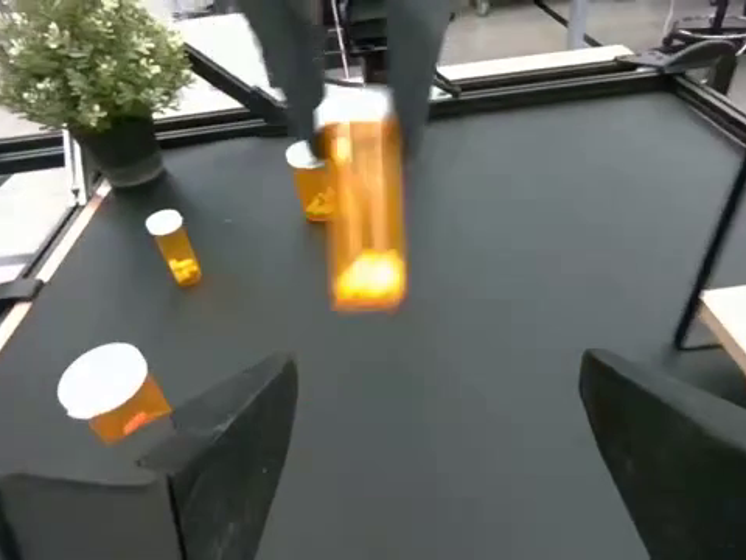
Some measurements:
The maximum extent of the orange medicine bottle is roughly 6.6 centimetres.
The distance between the lens and the white cap at (101, 380) is 27.6 centimetres.
The breadth of the orange medicine bottle is about 2.1 centimetres.
